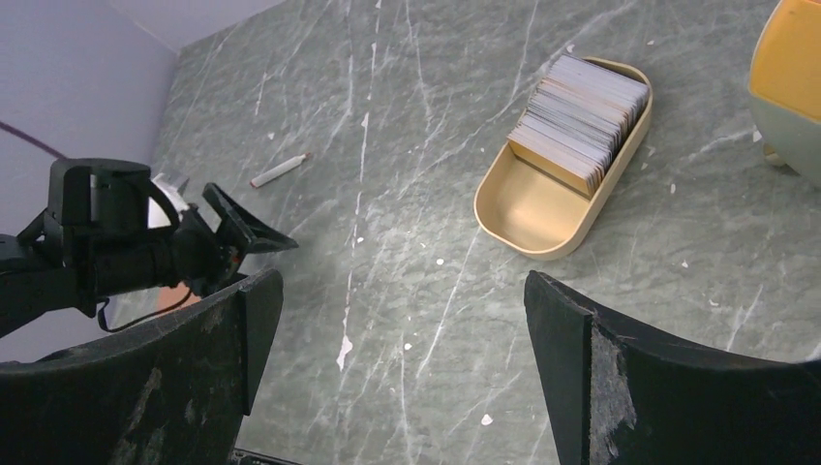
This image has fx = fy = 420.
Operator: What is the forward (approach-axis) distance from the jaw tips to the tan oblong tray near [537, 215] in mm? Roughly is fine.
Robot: 195 millimeters.
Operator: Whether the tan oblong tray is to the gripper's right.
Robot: Yes.
